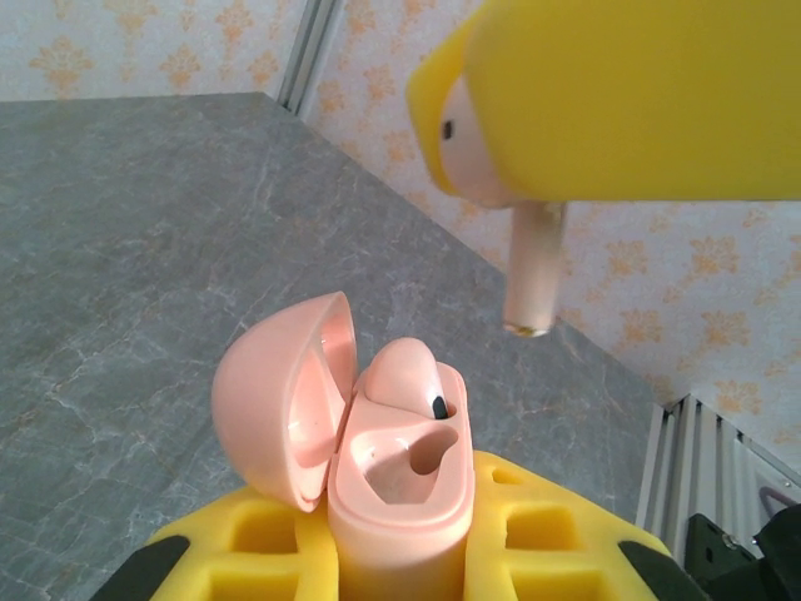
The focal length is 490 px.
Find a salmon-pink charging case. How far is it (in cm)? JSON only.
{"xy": [304, 428], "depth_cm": 6.9}
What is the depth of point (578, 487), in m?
0.435
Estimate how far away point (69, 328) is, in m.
0.334
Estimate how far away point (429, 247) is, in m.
0.630
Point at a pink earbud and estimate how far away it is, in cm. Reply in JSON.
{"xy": [402, 378], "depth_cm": 8.2}
